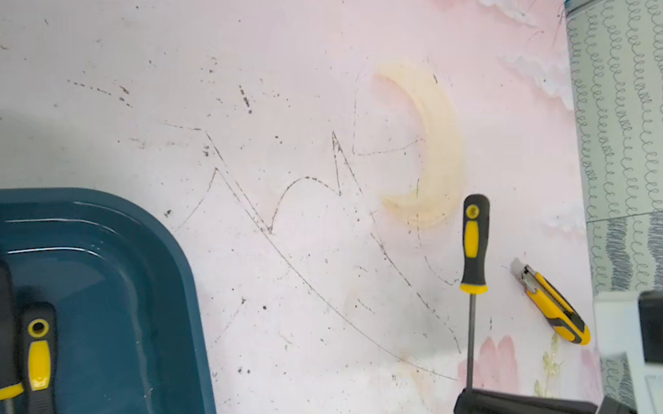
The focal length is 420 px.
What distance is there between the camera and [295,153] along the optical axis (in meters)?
0.333

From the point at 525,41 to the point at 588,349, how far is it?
39.5cm

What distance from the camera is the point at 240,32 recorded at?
32.2 cm

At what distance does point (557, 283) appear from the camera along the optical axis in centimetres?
53.9

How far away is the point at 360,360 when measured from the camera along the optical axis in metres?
0.338

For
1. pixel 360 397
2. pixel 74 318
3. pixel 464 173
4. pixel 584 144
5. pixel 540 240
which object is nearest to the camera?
pixel 74 318

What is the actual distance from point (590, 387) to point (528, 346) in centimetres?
16.0

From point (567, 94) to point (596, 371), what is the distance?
37.0 cm

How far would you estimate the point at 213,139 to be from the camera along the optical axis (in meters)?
0.295

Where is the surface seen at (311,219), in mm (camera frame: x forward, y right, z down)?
(331, -15, 10)

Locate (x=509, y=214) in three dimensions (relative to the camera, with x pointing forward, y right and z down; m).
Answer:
(0.499, 0.209, 0.009)

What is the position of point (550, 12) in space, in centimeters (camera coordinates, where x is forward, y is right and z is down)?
(63.6, 31.6, -26.1)

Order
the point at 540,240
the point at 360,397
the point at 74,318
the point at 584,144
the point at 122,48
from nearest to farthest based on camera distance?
1. the point at 74,318
2. the point at 122,48
3. the point at 360,397
4. the point at 540,240
5. the point at 584,144

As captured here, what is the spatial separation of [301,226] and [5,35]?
203mm

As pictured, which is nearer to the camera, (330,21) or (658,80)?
(330,21)

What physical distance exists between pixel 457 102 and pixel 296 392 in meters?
0.329

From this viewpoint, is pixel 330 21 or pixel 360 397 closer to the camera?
pixel 360 397

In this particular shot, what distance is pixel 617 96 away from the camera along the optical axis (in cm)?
66.9

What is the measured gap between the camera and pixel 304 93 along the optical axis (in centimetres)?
34.9

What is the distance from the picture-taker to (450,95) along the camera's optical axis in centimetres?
46.3

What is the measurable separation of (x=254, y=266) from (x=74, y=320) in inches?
4.40

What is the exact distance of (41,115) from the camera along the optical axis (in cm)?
23.8

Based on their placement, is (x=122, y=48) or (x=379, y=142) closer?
(x=122, y=48)
